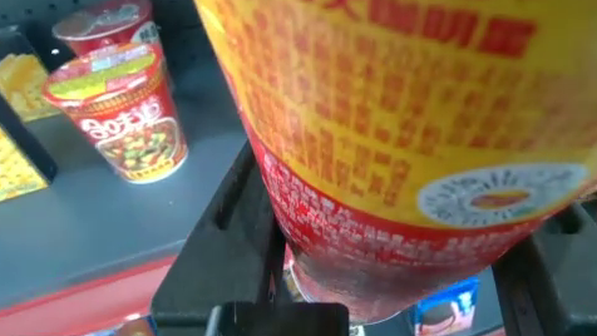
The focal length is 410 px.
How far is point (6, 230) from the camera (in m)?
0.349
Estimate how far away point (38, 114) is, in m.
0.476
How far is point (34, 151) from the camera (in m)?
0.380
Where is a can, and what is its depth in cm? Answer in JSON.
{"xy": [105, 88], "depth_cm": 31.6}
